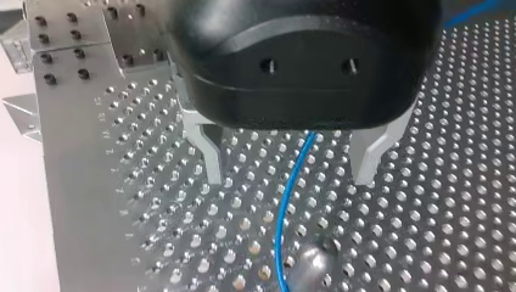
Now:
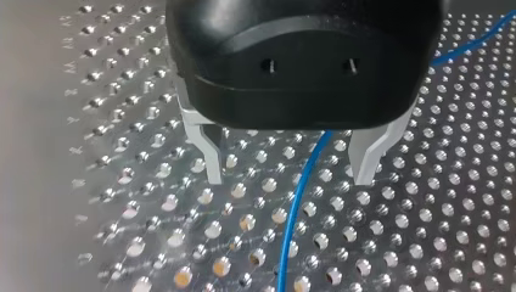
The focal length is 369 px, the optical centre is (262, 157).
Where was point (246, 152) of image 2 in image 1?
[239, 175]
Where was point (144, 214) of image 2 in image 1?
[171, 227]
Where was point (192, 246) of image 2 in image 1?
[207, 245]
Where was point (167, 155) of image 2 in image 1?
[182, 184]
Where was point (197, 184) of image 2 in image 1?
[206, 202]
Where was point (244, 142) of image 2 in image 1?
[236, 168]
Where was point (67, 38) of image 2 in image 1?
[102, 113]
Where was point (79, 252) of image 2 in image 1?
[131, 257]
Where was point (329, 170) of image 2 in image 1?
[303, 179]
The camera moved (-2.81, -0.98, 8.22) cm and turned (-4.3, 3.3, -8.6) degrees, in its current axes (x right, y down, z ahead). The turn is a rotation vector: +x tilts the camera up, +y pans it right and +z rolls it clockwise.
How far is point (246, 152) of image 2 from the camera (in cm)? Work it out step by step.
Match in image 1: (239, 175)
Lens distortion: small
Corrected for the turn = (239, 175) rotated by (4.3, -3.3, 8.6) degrees = (217, 142)
Disparity in x = 217 - 246 = -29 px
Pixels from centre = 217 - 262 = -45 px
Depth = (focal length * move right - pixels from centre * move ahead) / disparity = (369 * (-2.81) - (-45) * 8.22) / (-29) = (-1036.89 - (-369.9)) / (-29) = -666.99 / (-29) = 23.0 cm
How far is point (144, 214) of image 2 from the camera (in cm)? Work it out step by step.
Match in image 1: (171, 227)
Lens distortion: small
Corrected for the turn = (171, 227) rotated by (4.3, -3.3, 8.6) degrees = (142, 184)
Disparity in y = 184 - 214 = -30 px
Pixels from centre = 184 - 157 = 27 px
Depth = (focal length * move down - pixels from centre * move ahead) / disparity = (369 * (-0.98) - 27 * 8.22) / (-30) = (-361.62 - 221.94) / (-30) = -583.56 / (-30) = 19.5 cm
